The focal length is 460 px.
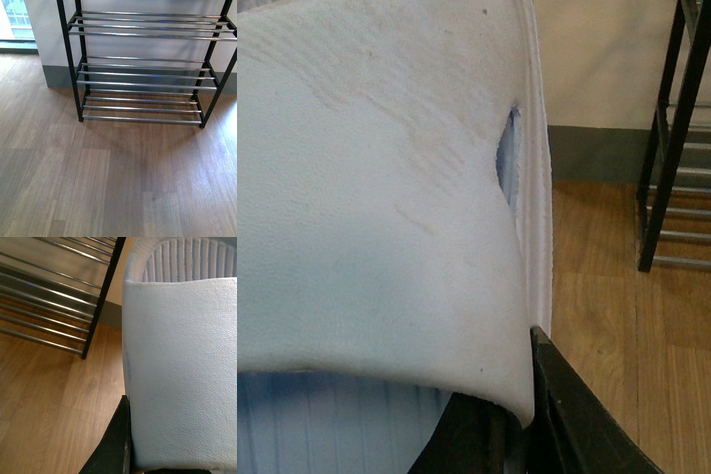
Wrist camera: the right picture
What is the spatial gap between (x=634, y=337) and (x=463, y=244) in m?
0.597

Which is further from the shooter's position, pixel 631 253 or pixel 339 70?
pixel 631 253

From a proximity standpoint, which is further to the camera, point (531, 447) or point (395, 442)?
point (395, 442)

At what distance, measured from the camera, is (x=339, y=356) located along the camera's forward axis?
2.37 inches

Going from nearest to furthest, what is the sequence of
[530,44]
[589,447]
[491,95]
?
[589,447]
[491,95]
[530,44]

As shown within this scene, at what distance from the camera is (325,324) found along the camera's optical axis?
0.061 meters

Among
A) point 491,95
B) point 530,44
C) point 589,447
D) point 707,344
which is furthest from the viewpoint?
point 707,344

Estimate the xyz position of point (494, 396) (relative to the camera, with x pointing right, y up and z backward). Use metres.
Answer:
(0.003, -0.025, -0.071)

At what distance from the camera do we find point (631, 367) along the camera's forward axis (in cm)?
58.3

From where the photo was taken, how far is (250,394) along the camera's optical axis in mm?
107

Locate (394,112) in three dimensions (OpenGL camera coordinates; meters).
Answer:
(-0.013, 0.021, -0.076)

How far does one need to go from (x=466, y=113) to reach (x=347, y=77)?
0.021 metres

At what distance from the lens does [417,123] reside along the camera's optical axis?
7.7 cm

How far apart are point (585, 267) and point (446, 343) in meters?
0.666

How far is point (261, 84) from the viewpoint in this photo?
0.251ft

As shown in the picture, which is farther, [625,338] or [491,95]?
[625,338]

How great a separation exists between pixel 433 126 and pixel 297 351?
0.136ft

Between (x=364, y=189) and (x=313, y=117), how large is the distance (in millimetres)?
16

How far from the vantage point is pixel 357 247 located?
2.58 inches

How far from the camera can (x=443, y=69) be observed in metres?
0.083

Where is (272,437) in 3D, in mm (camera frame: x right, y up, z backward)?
(-48, -47, -106)

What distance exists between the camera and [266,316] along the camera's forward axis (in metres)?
0.062

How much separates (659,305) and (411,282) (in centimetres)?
64.5
